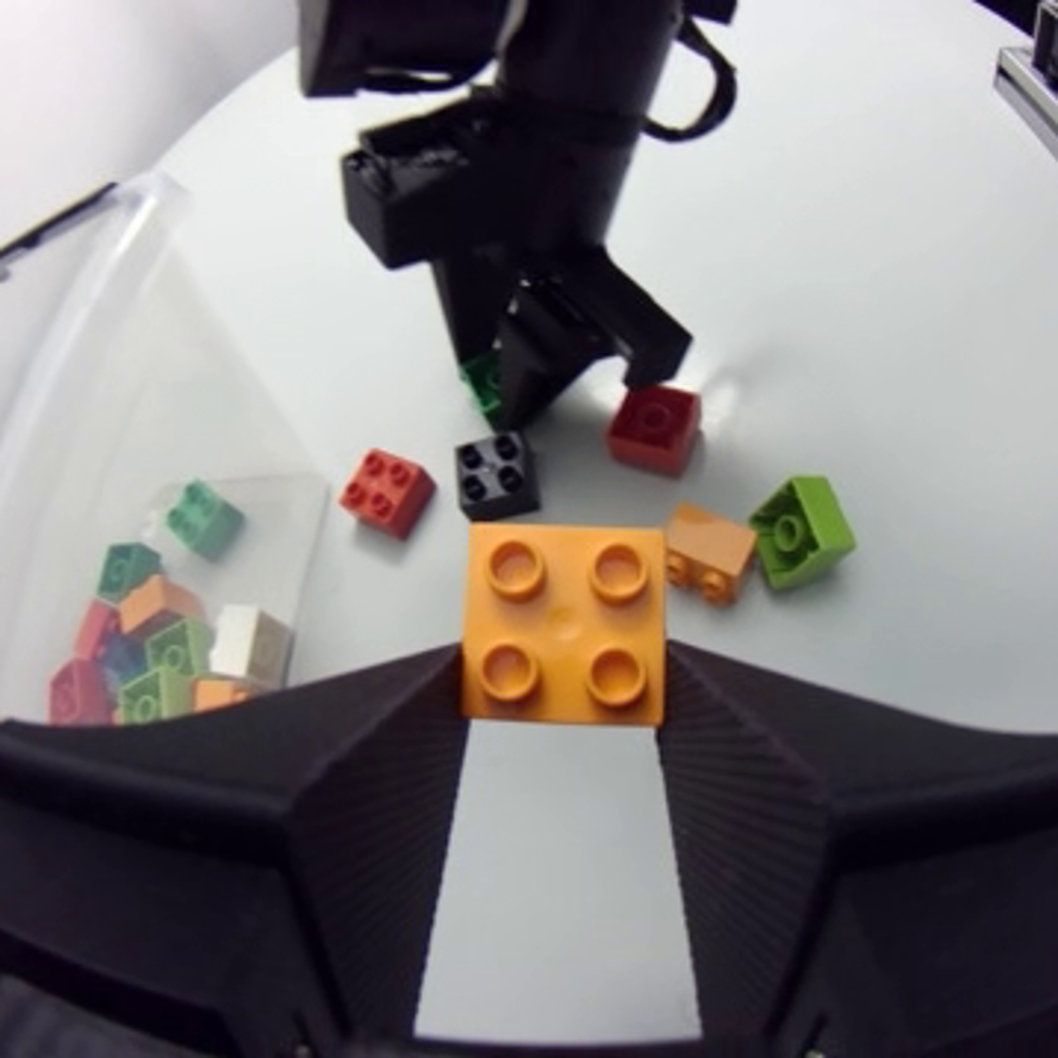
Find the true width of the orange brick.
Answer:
1.2 inches
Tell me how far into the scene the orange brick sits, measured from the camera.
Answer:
3.8 inches
